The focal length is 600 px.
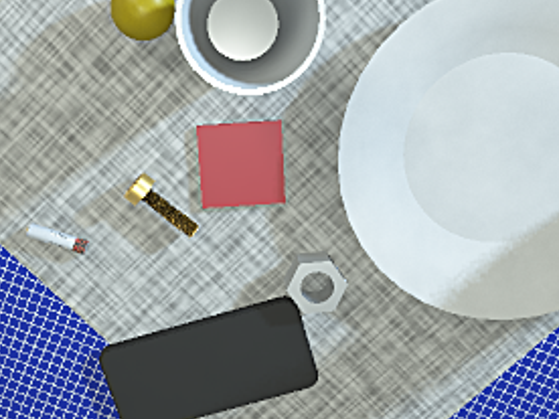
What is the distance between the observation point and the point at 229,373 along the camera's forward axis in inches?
18.47

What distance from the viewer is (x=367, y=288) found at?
1.540ft

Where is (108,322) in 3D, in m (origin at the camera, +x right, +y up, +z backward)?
(-0.132, -0.086, -0.457)

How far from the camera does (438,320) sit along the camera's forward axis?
48.2 cm

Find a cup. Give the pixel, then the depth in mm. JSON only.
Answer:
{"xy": [250, 17], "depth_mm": 400}

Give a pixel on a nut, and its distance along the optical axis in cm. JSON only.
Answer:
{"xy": [321, 296], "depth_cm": 45.6}

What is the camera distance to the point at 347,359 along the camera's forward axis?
19.07 inches

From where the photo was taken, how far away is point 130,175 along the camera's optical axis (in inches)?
16.79

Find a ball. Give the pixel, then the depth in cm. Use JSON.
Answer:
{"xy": [142, 7], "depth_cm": 35.4}

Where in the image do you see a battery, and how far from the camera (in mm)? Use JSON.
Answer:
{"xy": [57, 237], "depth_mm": 424}

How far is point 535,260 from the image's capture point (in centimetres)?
46.5

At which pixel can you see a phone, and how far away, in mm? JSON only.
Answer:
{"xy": [209, 365], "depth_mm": 466}

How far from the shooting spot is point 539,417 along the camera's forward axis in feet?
1.69

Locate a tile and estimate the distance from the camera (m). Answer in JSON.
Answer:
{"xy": [242, 164], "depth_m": 0.428}

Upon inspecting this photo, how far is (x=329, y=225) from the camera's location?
452 mm
